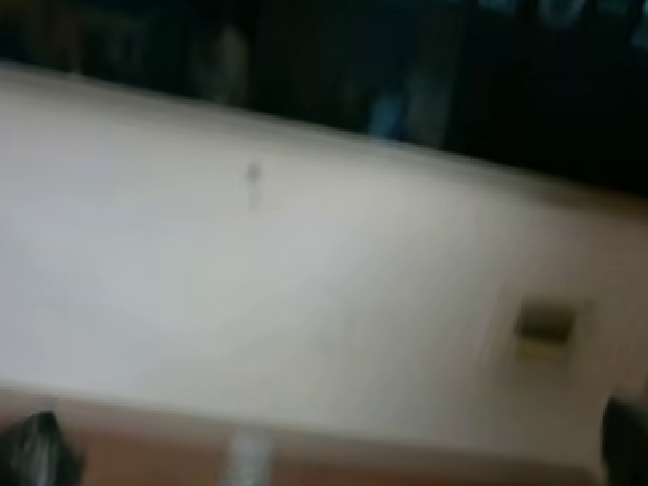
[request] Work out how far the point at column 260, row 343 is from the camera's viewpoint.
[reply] It's about 66.4 cm away.
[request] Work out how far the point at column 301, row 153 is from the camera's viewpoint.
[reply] It's about 60.3 cm away.
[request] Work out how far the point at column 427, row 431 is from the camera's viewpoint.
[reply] It's about 72.7 cm away.
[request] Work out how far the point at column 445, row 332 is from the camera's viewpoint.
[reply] It's about 68.4 cm away.
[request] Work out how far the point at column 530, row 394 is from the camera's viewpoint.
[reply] It's about 72.5 cm away.
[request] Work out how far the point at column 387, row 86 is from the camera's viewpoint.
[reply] It's about 60.2 cm away.
